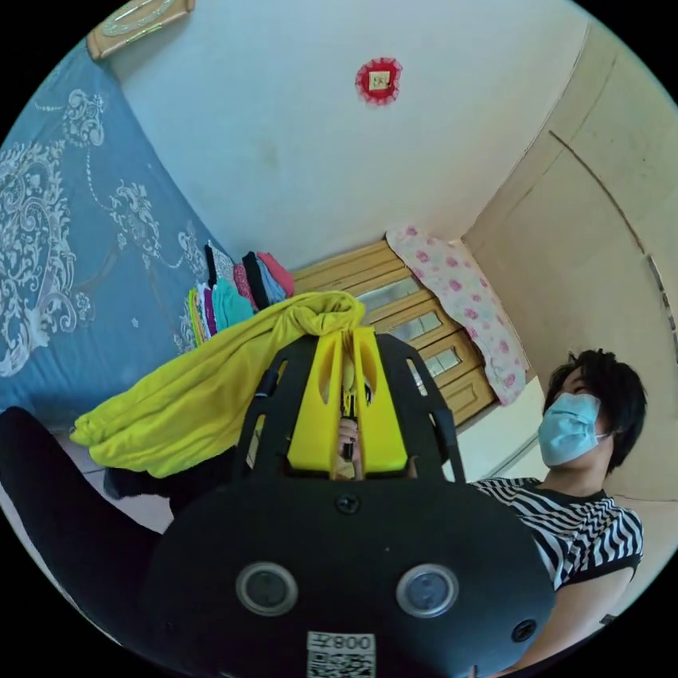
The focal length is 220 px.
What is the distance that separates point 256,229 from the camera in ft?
6.142

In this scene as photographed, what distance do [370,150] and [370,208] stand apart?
74.5 cm

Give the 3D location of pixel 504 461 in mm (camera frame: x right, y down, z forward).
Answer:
(1979, 1495, 2003)

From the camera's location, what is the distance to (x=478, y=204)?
255.8cm

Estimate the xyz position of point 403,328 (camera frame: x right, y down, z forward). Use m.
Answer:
(0.799, -0.131, 2.666)

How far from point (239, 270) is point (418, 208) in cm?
220.1

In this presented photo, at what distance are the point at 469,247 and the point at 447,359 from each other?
79.40 inches

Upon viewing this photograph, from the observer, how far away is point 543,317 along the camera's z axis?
6.690 feet

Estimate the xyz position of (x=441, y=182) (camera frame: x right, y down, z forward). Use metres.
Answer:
(1.154, -1.776, 1.993)

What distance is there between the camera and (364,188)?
1.869 m

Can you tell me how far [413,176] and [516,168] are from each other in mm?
1648

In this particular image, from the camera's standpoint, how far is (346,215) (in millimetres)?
2167

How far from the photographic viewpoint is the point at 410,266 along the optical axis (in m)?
2.734

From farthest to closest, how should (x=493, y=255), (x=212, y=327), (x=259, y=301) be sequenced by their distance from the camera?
(x=493, y=255) → (x=259, y=301) → (x=212, y=327)

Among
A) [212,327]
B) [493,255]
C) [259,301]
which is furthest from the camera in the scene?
[493,255]

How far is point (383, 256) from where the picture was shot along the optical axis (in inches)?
110.53

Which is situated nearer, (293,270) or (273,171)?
(273,171)

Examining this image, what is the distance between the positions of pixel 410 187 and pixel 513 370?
2.439 meters

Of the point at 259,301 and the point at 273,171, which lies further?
the point at 259,301

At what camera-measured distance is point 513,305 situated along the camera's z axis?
8.128 feet

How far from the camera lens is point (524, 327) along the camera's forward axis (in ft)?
7.713

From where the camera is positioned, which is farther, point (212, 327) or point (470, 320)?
point (470, 320)

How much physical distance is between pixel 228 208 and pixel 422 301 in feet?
7.828
